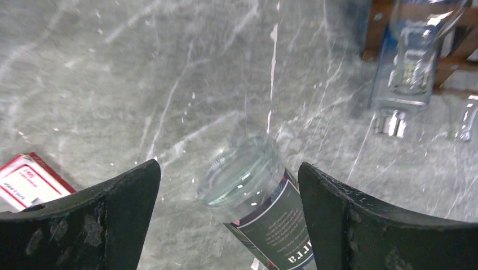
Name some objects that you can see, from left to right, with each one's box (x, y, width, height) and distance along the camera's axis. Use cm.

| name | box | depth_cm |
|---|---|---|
| red and white box | [0, 152, 75, 59] | 21.0 |
| brown wooden rack | [362, 0, 116, 94] | 28.9 |
| clear glass bottle | [370, 0, 101, 138] | 28.1 |
| clear glass bottle | [442, 88, 36, 54] | 48.7 |

